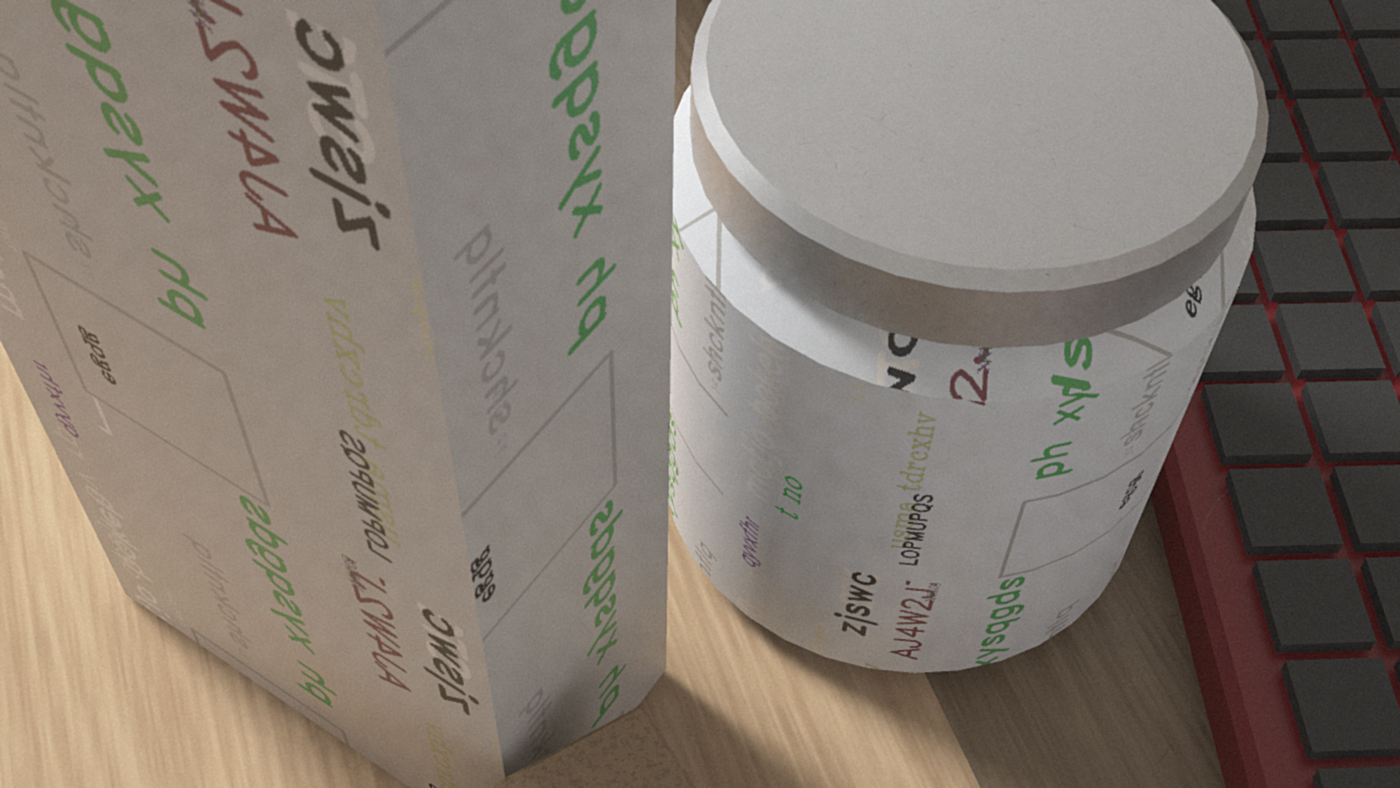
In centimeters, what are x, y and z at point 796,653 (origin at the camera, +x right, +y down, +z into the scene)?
(1.7, 4.5, 28.6)

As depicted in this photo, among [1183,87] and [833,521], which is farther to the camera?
[833,521]

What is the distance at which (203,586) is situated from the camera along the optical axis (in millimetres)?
258

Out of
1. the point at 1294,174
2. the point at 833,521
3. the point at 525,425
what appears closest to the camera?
the point at 525,425

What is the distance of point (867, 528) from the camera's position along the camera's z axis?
0.246 meters

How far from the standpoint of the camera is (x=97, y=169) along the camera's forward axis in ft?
0.576

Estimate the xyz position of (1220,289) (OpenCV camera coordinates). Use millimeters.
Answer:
(72, -14, 229)

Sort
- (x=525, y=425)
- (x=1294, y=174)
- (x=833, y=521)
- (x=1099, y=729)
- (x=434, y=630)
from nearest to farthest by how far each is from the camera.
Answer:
(x=525, y=425) < (x=434, y=630) < (x=833, y=521) < (x=1099, y=729) < (x=1294, y=174)

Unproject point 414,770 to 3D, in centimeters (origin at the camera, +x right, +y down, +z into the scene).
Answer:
(-4.5, 5.9, 26.0)

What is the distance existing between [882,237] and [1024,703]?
0.358 ft

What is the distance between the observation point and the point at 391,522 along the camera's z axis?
0.195 m

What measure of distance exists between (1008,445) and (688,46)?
7.30 inches

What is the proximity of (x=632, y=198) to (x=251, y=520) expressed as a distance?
0.078 meters

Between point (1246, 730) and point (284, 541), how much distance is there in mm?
154

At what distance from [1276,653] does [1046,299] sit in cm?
10.1

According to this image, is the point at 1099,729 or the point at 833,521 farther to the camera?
the point at 1099,729

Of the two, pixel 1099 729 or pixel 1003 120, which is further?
pixel 1099 729

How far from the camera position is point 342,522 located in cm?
20.5

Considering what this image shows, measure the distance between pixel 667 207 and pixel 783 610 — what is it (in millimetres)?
102

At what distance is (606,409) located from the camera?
204 millimetres

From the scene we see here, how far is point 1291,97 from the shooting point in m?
0.356

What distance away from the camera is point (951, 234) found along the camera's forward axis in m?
0.209

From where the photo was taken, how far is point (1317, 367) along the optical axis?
0.307 metres
